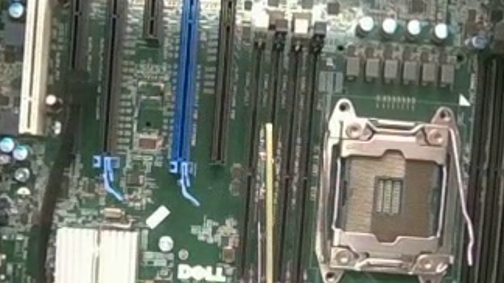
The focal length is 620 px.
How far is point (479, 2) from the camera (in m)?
0.339
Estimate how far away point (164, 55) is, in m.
0.339
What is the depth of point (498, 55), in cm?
32.8
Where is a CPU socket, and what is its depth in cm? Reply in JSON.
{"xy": [386, 206], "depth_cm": 34.0}
